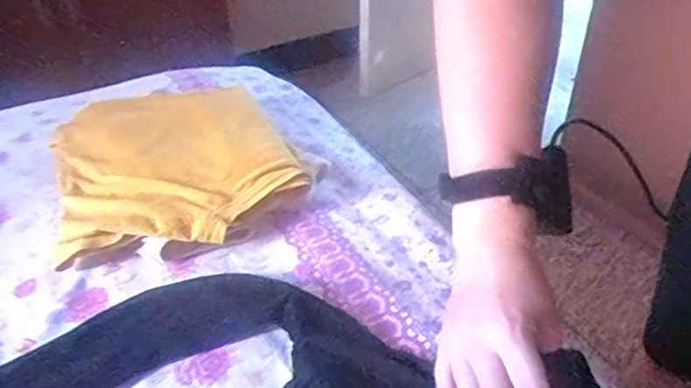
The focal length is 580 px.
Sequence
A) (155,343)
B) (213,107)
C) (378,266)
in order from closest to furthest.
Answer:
1. (155,343)
2. (378,266)
3. (213,107)

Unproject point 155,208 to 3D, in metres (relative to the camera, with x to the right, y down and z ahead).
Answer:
(-0.204, 0.015, 0.626)

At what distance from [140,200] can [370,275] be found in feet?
0.860

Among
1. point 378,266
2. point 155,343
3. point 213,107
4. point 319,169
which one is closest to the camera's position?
point 155,343

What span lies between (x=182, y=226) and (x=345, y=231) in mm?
182

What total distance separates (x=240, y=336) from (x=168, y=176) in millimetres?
223

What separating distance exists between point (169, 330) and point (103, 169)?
26.2 centimetres

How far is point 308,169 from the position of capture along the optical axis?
2.404 ft

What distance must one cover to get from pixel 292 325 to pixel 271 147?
274 mm

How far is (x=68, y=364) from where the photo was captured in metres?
0.510

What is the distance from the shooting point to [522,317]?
1.260ft

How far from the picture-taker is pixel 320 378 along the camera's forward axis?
496 millimetres

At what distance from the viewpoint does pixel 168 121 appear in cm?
78.2

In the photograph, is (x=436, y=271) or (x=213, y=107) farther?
(x=213, y=107)

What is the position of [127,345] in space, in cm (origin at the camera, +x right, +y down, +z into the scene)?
(-19.7, 13.7, 52.8)

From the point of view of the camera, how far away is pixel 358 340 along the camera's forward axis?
535 mm

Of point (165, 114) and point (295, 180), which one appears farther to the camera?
point (165, 114)

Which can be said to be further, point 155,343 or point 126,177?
point 126,177

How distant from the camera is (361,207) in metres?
0.718

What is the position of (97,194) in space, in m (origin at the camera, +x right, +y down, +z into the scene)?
(-0.281, 0.000, 0.662)

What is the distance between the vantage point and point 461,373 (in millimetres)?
406

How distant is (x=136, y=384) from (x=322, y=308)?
0.588 ft

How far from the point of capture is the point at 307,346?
0.530 meters
